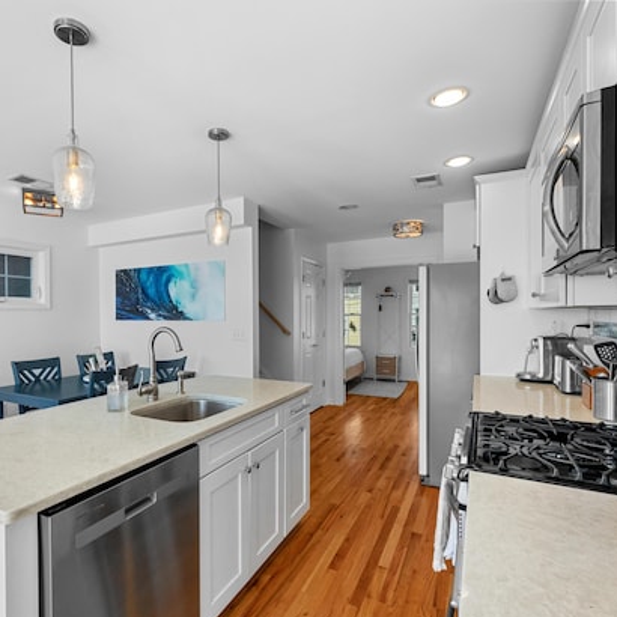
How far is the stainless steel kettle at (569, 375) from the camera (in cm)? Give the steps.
Edges: (566, 356), (566, 394)
Physical size ~ 20.0 cm
Apparent size = 394 - 356 = 38 px
Focal length ~ 410 px
Depth = focal length * physical size / apparent size = 410 * 20.0 / 38 = 215.8 cm
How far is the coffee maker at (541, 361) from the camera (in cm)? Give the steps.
Edges: (554, 334), (531, 382)
Physical size ~ 31.9 cm
Apparent size = sqrt((554 - 531)**2 + (382 - 334)**2) = 53 px
Depth = focal length * physical size / apparent size = 410 * 31.9 / 53 = 246.8 cm
